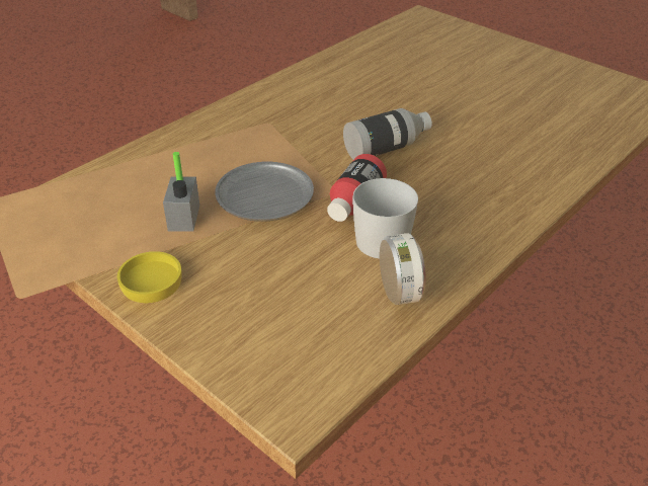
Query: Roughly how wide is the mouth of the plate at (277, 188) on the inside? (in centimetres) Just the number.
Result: 13.6
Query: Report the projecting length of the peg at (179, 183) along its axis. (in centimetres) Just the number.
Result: 1.7
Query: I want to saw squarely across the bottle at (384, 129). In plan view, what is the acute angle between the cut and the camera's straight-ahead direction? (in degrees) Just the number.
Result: 28
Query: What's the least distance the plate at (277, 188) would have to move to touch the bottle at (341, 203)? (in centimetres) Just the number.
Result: 3.0
